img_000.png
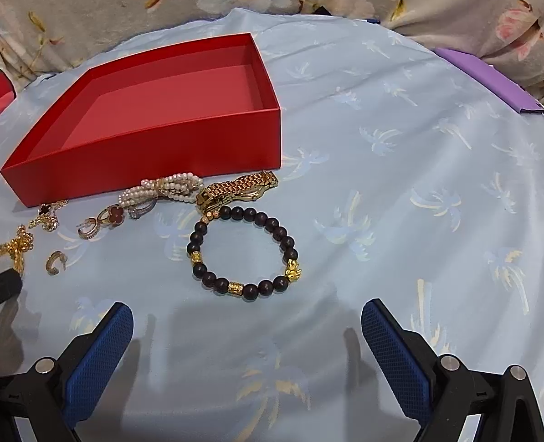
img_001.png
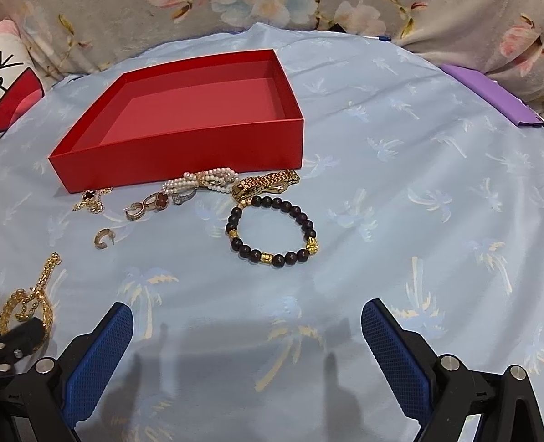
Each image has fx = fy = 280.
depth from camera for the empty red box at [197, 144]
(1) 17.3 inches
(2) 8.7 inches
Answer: 2
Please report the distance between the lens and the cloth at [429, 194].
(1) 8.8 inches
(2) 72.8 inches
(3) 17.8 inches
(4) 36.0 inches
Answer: 1
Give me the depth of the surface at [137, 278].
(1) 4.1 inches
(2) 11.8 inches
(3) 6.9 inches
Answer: 3
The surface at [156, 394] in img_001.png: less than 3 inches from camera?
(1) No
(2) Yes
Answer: 1
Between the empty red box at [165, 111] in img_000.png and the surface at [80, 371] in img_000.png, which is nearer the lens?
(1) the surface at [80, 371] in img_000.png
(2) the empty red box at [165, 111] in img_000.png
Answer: 1
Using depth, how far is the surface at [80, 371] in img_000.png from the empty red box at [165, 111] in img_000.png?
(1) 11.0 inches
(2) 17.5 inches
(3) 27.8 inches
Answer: 1
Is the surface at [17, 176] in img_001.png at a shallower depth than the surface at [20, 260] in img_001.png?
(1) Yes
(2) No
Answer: 2
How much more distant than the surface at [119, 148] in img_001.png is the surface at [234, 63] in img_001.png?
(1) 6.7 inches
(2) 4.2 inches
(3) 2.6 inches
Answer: 1
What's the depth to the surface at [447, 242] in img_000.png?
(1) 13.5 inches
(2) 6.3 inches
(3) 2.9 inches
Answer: 2
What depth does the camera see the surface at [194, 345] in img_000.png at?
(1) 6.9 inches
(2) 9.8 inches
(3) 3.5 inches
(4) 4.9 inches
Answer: 4
